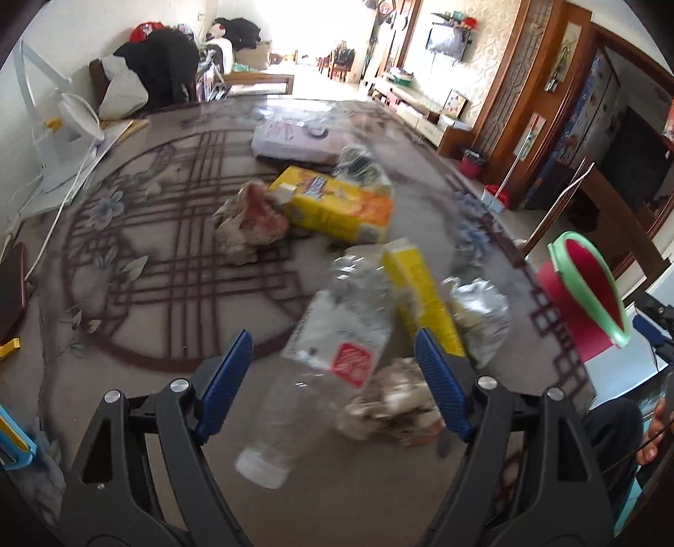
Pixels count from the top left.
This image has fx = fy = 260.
camera to the bottle at <324, 358> distance pls
(in millimeters) Digits only.
146
am i right that the spot at <327, 85> is further from camera than the spot at <277, 314>
yep
Please tell me the depth of the spot at <520, 135> as seen from the camera. (in millimeters) Digits only.
1696
does the spot at <203, 82> sit further than 500 millimeters away from the lens
yep
Guess how far the spot at <163, 336> is from the lens. (in millimeters) Digits only.
176
closest to cam between the spot at <413, 446> and the spot at <154, 278>?
spot at <413, 446>
What distance separates the spot at <163, 336> from the spot at <520, 135> in millimeters? Digits only.
2678
